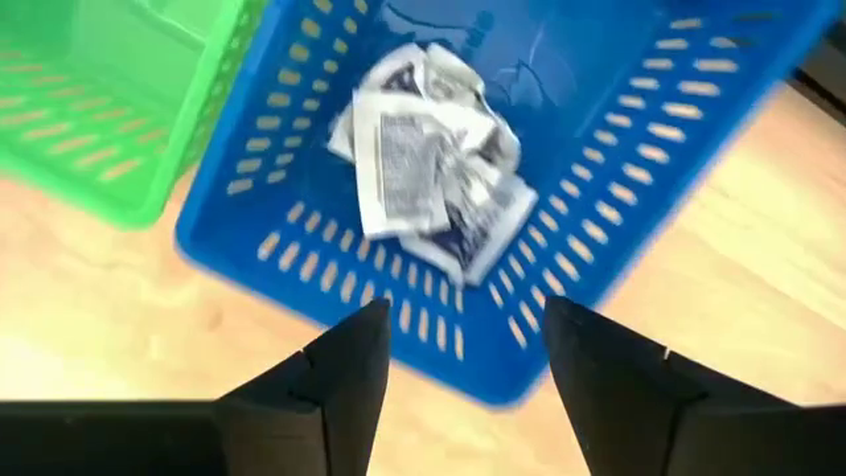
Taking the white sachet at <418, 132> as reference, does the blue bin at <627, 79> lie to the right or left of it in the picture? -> right
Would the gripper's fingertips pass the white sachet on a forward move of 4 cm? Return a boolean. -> false
